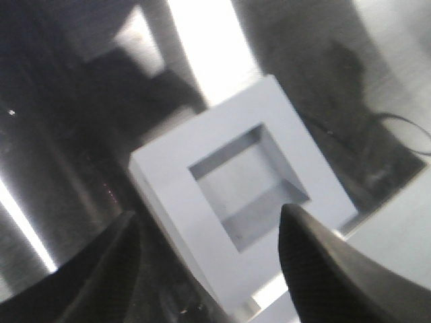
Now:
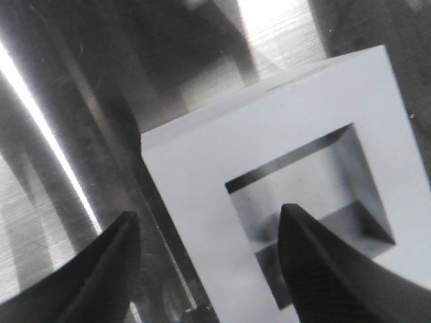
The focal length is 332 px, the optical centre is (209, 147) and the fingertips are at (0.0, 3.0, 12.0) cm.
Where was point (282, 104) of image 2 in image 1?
[215, 114]
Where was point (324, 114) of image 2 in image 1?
[243, 118]
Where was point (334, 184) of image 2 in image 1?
[264, 168]
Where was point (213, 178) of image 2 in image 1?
[178, 163]
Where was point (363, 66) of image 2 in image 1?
[262, 87]
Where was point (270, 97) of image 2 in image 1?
[207, 110]
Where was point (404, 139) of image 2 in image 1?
[299, 129]
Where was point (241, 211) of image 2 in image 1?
[206, 192]
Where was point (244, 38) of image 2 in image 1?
[195, 91]
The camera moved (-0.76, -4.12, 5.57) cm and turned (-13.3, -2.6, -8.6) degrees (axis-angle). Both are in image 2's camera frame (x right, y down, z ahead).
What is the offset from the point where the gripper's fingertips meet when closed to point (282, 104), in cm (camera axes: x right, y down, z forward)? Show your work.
Same point in image 1: (215, 114)
Lens distortion: small
Corrected for the turn = (215, 114) rotated by (13.3, 2.6, 8.6) degrees = (242, 36)
Parallax in y = 36 - 104 = -68 px
Pixels from centre = 36 - 147 = -111 px
Depth = (focal length * move down - pixels from centre * move ahead) / parallax = (332 * (-4.12) - (-111) * 5.57) / (-68) = (-1367.84 - (-618.27)) / (-68) = -749.57 / (-68) = 11.0 cm
Right of the camera = (x - centre x) * depth / focal length = (282 - 209) * 11.0 / 332 = 2.4 cm
Down from the camera = (y - centre y) * depth / focal length = (104 - 147) * 11.0 / 332 = -1.4 cm
Offset = (right, down, depth) - fingertips = (2.4, -1.4, 11.0) - (0.0, 3.0, 12.0) = (2.4, -4.4, -1.0) cm
If I closed now, would that point be between the fingertips? no
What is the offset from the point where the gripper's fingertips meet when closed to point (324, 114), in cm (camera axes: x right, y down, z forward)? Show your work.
Same point in image 1: (243, 118)
Lens distortion: small
Corrected for the turn = (243, 118) rotated by (13.3, 2.6, 8.6) degrees = (270, 44)
Parallax in y = 44 - 114 = -70 px
Pixels from centre = 44 - 147 = -103 px
Depth = (focal length * move down - pixels from centre * move ahead) / parallax = (332 * (-4.12) - (-103) * 5.57) / (-70) = (-1367.84 - (-573.71)) / (-70) = -794.13 / (-70) = 11.3 cm
Right of the camera = (x - centre x) * depth / focal length = (324 - 209) * 11.3 / 332 = 3.9 cm
Down from the camera = (y - centre y) * depth / focal length = (114 - 147) * 11.3 / 332 = -1.1 cm
Offset = (right, down, depth) - fingertips = (3.9, -1.1, 11.3) - (0.0, 3.0, 12.0) = (3.9, -4.1, -0.7) cm
If I closed now, would that point be between the fingertips? no
